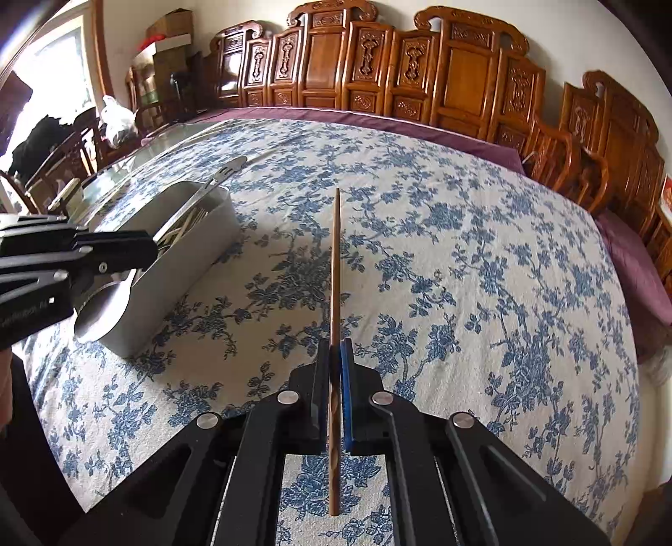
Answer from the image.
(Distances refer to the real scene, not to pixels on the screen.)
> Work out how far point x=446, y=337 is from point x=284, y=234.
199 mm
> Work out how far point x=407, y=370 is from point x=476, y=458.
137 mm
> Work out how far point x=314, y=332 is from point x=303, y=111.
1217 mm
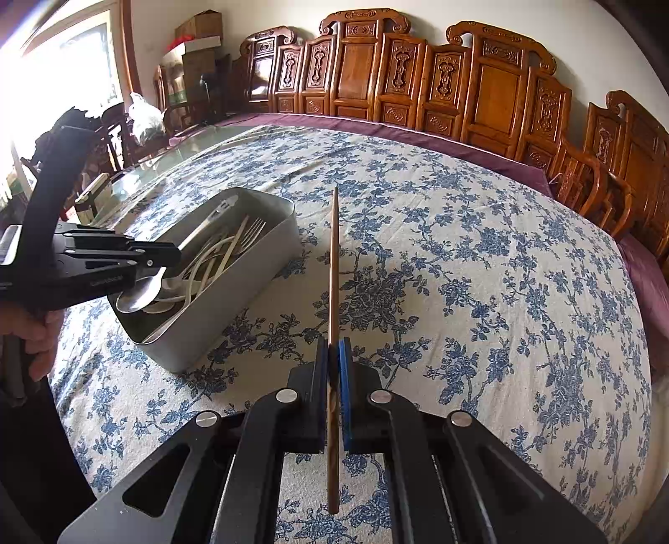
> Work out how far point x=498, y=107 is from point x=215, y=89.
1720 mm
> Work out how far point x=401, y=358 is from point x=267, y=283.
150 mm
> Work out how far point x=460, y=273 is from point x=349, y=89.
1283 mm
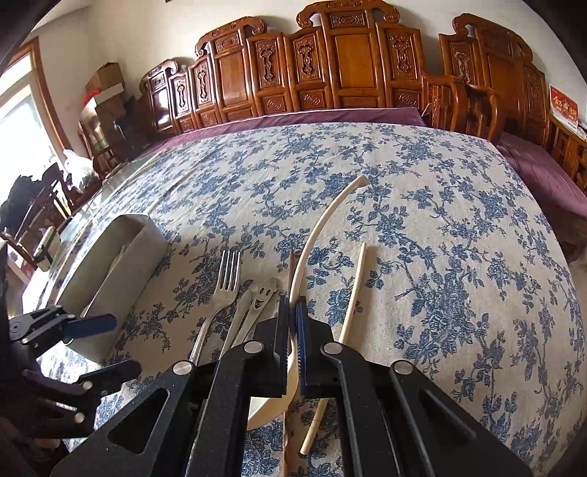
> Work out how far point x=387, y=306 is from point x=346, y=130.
415 mm
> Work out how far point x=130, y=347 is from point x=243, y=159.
388 mm
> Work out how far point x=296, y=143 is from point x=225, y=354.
441 mm
